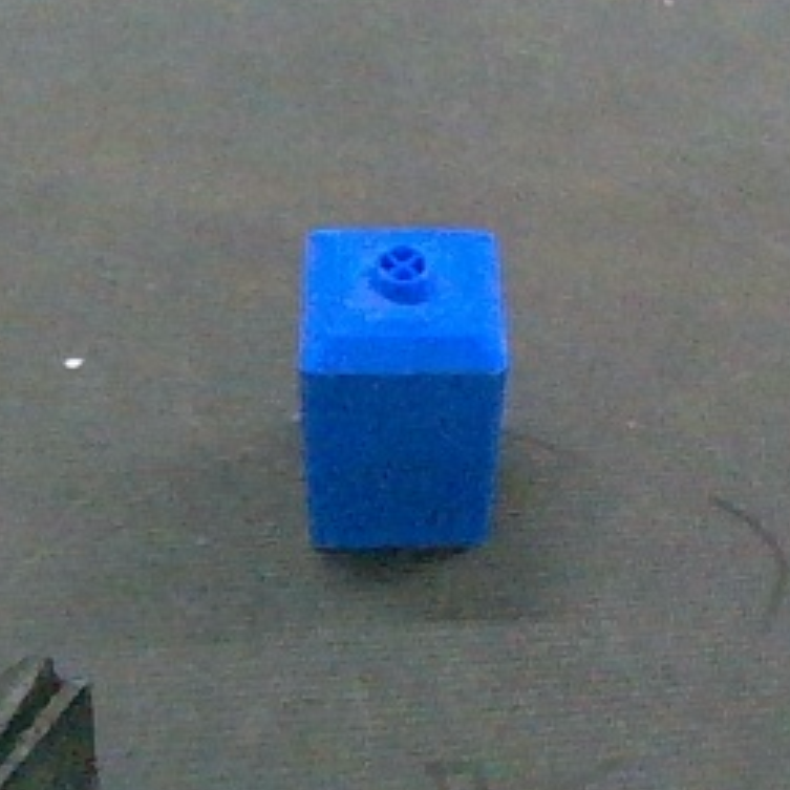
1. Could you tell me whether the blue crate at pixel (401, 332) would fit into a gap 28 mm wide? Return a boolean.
False
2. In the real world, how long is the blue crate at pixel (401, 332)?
79 mm.
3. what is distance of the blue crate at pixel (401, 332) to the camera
273 mm.
